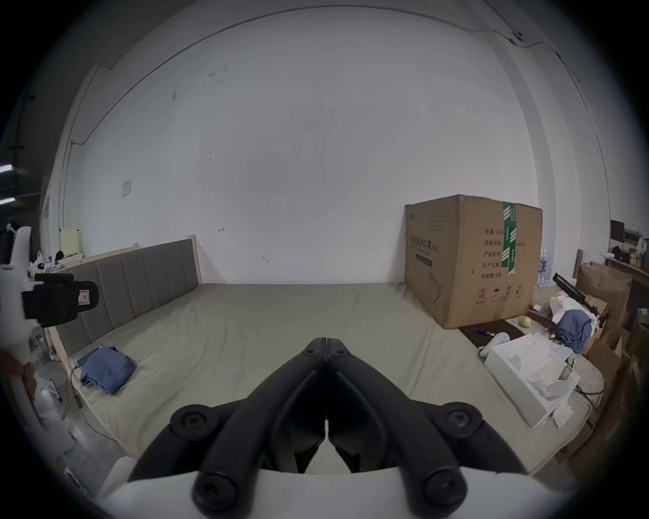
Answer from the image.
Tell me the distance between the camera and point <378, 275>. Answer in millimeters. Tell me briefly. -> About 1207mm.
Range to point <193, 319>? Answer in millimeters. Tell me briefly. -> Depth: 732mm.
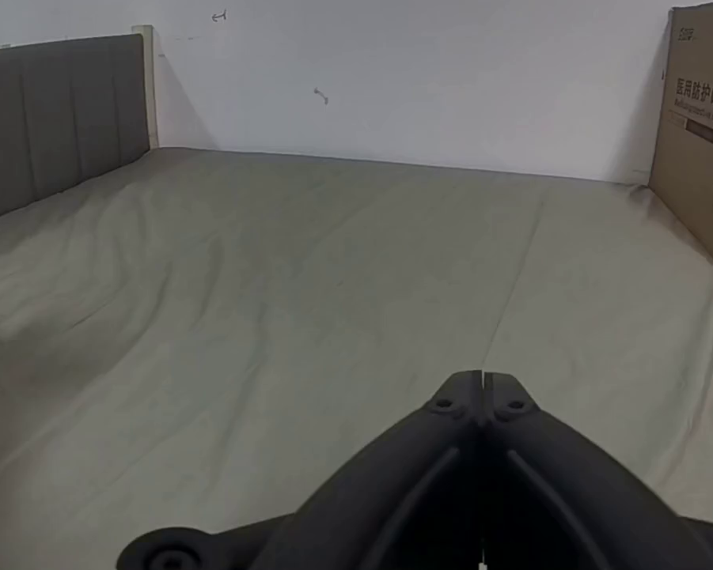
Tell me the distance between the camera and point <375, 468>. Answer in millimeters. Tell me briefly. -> About 80mm.
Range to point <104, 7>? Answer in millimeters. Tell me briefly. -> Depth: 1207mm.
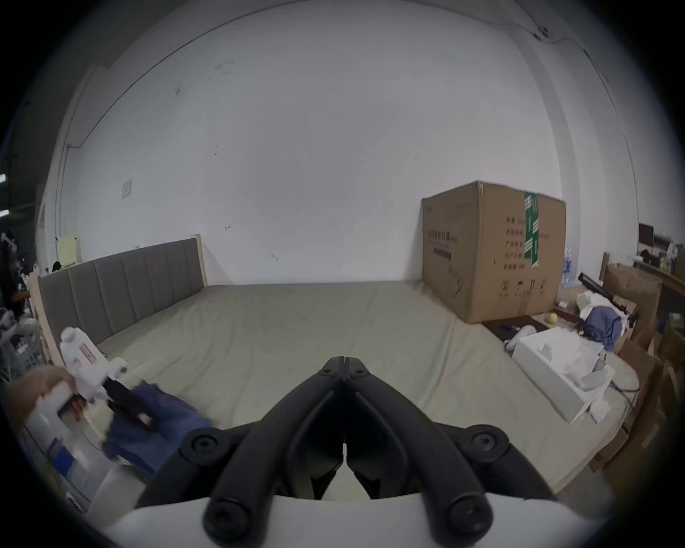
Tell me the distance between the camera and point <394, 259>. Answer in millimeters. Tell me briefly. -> About 1199mm.
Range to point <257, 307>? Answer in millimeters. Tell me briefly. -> Depth: 865mm.
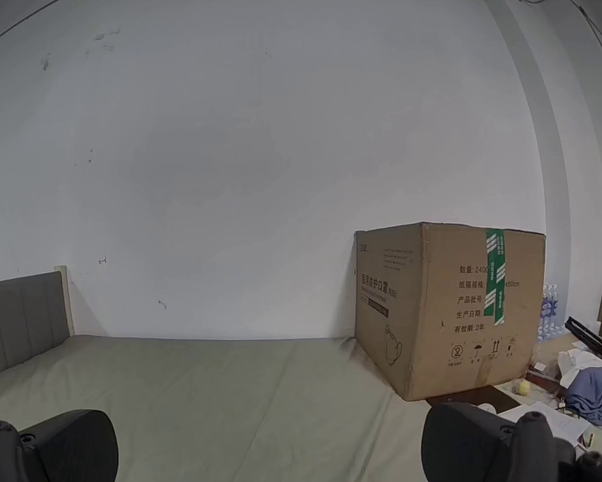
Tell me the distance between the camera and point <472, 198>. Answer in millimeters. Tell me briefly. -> About 1326mm.
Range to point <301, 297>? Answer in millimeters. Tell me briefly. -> Depth: 1235mm.
